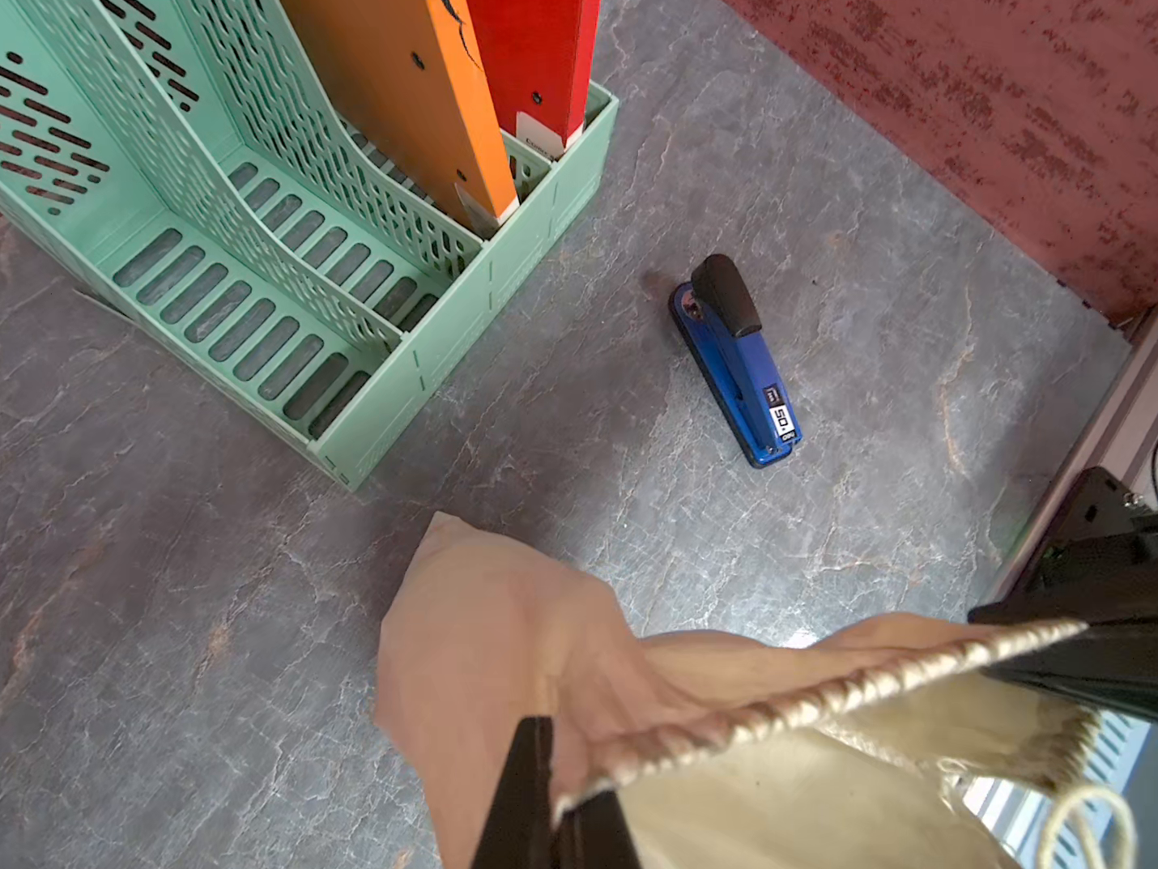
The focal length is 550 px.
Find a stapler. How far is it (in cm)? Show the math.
Pixel: (714, 304)
Edge pixels: (694, 271), (786, 455)
Span in the image = √((786 - 694)² + (455 - 271)²) = 206 px
True span ≈ 14.8 cm
Distance = focal length · true span / span in the image = 550 · 14.8 / 206 = 39.5 cm
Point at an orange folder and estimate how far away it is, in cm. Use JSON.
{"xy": [374, 4], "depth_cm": 24.0}
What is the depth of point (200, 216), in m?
0.400
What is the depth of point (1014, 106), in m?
0.526
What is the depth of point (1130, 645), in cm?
11.5
